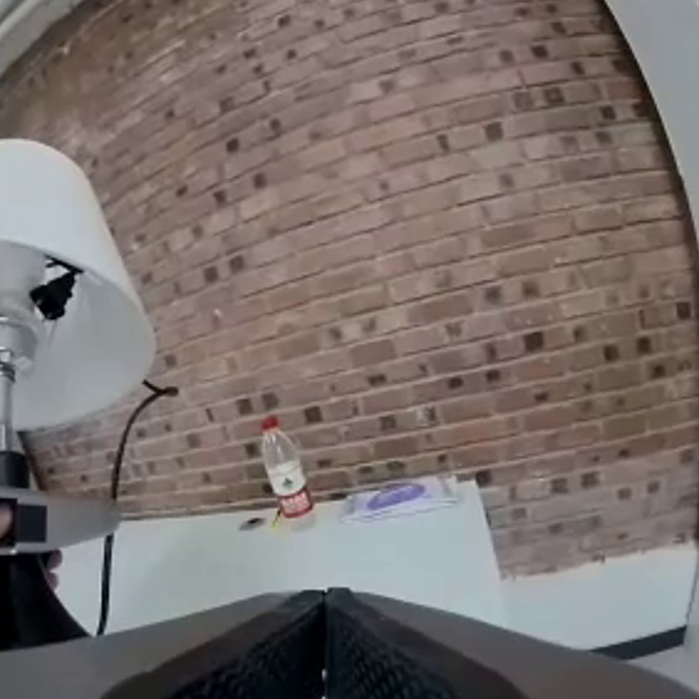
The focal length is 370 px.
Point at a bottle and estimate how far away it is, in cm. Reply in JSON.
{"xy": [283, 464], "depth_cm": 67.0}
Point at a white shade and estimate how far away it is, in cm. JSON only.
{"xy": [30, 194], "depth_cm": 16.0}
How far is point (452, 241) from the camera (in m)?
0.743
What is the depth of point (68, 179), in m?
0.188
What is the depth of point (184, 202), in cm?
86.1
